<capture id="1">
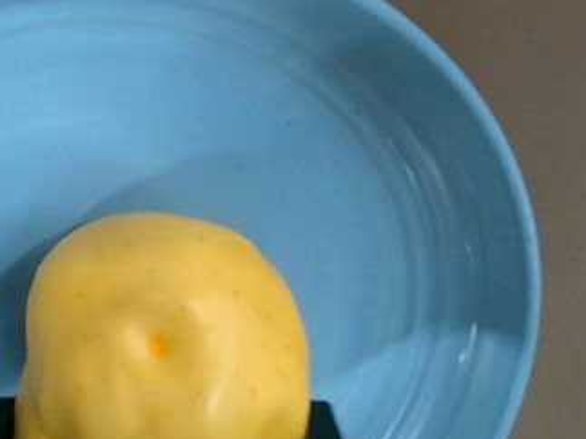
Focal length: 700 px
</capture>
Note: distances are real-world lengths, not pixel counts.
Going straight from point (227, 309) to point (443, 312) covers 2.6 inches.
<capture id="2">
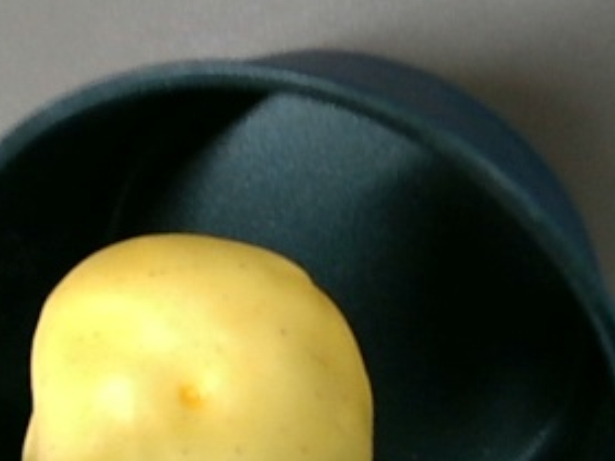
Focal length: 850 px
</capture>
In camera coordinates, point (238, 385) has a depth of 5.4 inches.
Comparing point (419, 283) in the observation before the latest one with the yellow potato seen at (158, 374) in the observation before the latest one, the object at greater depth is point (419, 283) in the observation before the latest one.
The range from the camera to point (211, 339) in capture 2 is 5.5 inches.
